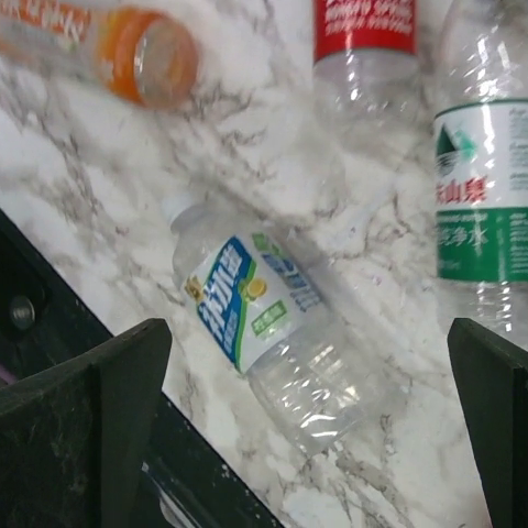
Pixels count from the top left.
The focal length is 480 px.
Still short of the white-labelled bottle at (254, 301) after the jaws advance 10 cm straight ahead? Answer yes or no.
no

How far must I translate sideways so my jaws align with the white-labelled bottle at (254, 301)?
0.036 m left

